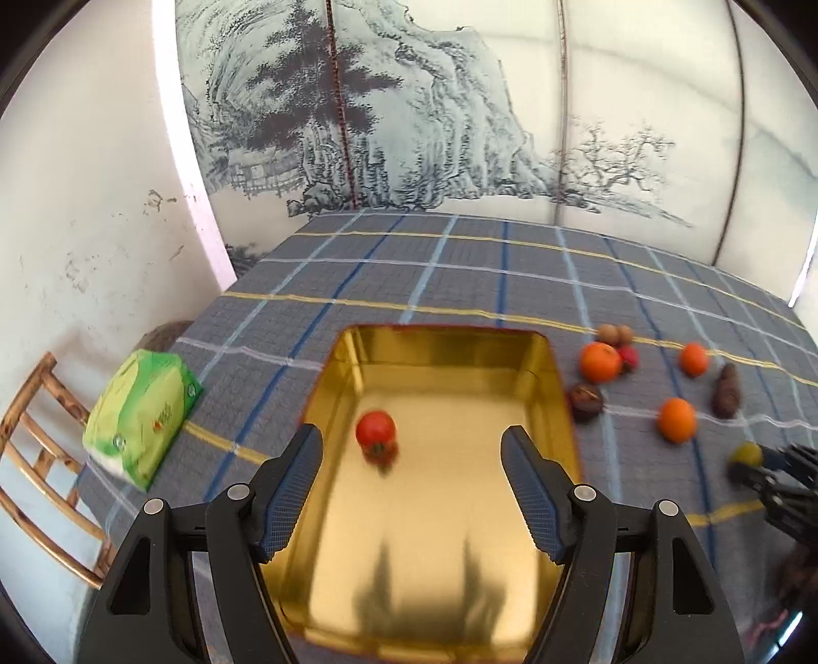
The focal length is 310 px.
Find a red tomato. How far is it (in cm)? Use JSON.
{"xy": [376, 427], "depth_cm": 21.8}
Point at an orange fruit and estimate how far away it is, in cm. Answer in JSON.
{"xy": [600, 362], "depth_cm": 24.5}
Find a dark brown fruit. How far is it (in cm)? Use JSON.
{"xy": [586, 400], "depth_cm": 22.5}
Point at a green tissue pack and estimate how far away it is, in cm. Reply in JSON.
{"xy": [146, 402], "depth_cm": 20.8}
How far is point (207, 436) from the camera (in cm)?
24.2
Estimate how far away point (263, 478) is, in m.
0.077
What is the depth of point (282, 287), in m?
0.428
